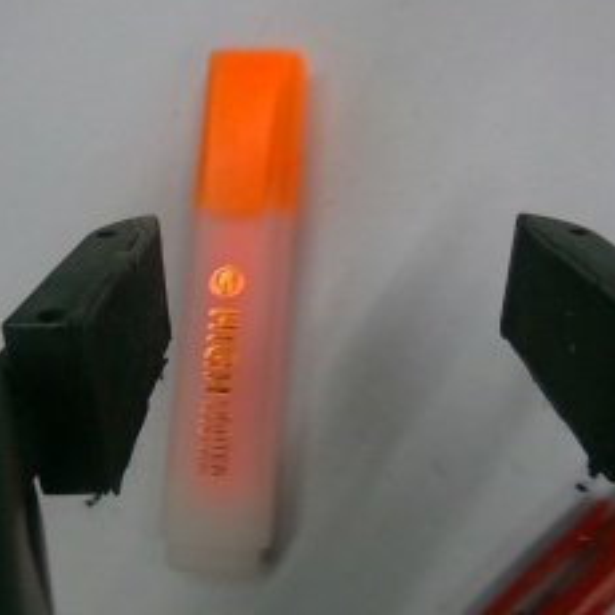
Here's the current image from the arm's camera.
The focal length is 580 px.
The true length of the orange highlighter, not its pixel size, is 118 millimetres.
The real-world width of the orange highlighter is close to 23 millimetres.
